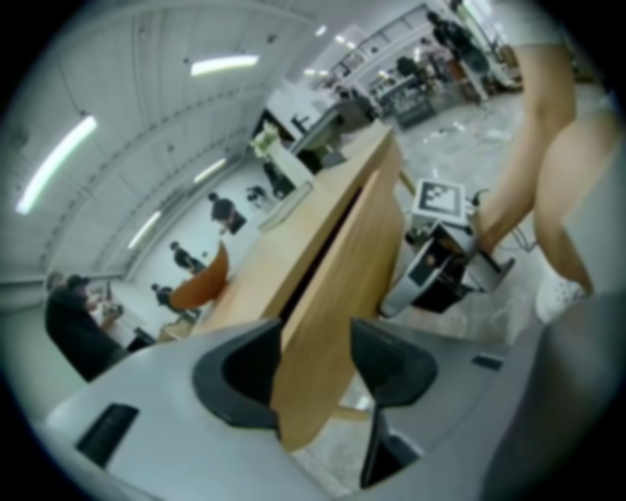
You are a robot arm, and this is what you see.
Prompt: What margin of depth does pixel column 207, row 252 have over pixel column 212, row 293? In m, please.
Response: 3.74

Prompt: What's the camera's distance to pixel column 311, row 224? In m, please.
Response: 0.19

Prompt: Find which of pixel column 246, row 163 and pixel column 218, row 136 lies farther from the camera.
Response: pixel column 246, row 163

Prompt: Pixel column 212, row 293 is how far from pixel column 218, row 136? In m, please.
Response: 4.61

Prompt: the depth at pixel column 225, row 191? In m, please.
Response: 4.20

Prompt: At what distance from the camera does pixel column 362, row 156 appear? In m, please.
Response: 0.29

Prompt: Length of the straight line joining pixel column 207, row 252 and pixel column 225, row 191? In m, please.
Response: 2.07

